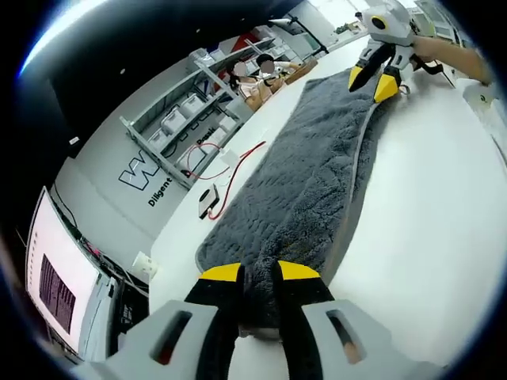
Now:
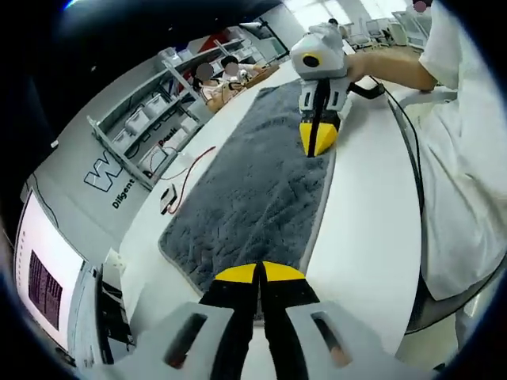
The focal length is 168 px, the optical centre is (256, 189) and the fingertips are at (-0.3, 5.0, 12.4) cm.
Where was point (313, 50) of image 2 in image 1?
[380, 14]
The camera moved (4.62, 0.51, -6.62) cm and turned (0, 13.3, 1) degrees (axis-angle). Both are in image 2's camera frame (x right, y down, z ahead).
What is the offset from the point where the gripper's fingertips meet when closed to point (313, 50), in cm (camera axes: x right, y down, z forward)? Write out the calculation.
Match in image 1: (380, 14)
Lens distortion: too large to triangulate
Depth by eye ≈ 15.5 cm
Right of the camera ≈ 7.6 cm
Down from the camera ≈ -18.4 cm
Offset = (right, down, depth) - fingertips = (7.6, -18.4, 15.5) - (-0.3, 5.0, 12.4) = (7.9, -23.4, 3.1) cm
Between the fingers? no
